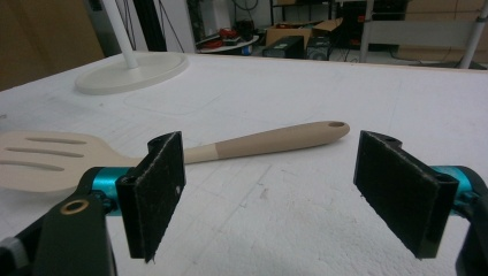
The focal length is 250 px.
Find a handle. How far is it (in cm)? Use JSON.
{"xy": [318, 133], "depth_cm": 21.1}
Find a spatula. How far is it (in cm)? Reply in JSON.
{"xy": [46, 158], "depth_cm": 20.1}
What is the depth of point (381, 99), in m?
0.28
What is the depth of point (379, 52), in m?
2.36
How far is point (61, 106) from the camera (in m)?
0.38
